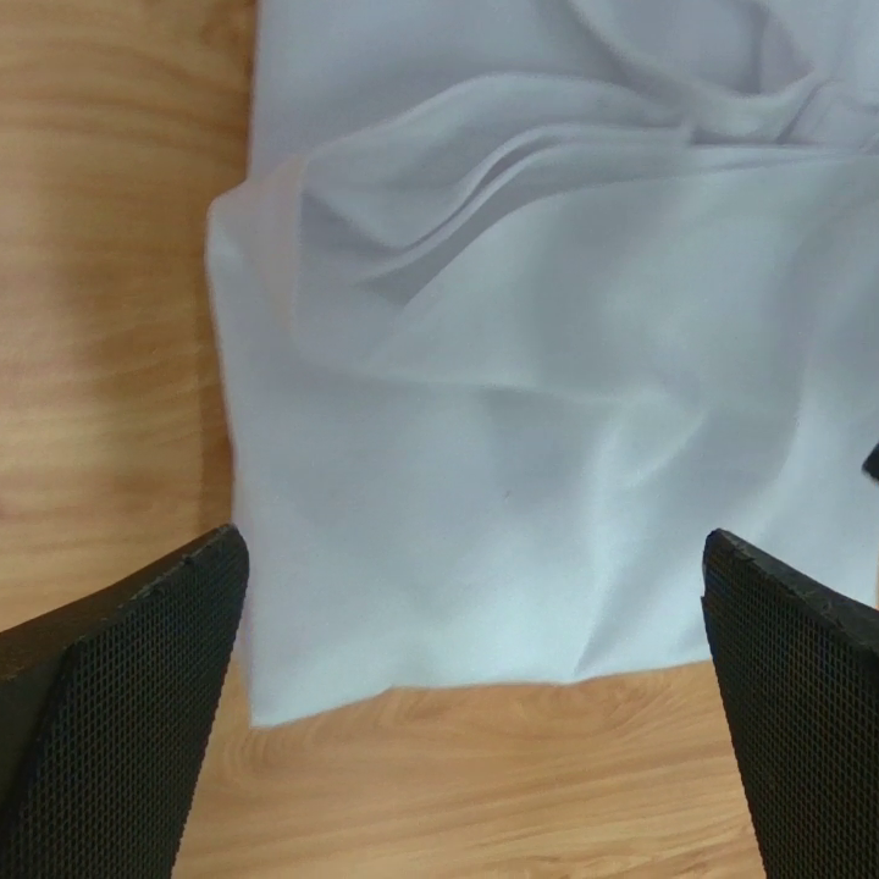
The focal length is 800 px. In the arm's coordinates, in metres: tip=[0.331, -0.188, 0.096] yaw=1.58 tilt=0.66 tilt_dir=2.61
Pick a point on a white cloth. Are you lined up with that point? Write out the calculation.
White cloth: pixel (576, 230)
Where the gripper would land, going straight down: (376, 437)
Error right in the image: about 0.058 m
Error up in the image: about 0.053 m
Image right, in the arm's axes = (cos(yaw), sin(yaw)) = (cos(1.58), sin(1.58)) = (-0.009, 1.000)
Image up, in the arm's axes = (-sin(yaw), cos(yaw)) = (-1.000, -0.009)
Move = error right * image right + error up * image up = 0.058 * (-0.009, 1.000) + 0.053 * (-1.000, -0.009) = (-0.054, 0.058) m
Goal = tip + move = (0.331, -0.188) + (-0.054, 0.058) = (0.277, -0.130) m
Distance to move = sqrt((-0.054)^2 + 0.058^2) = 0.079 m
Lined up (within 0.02 m)? 0.079 >= 0.02, so no
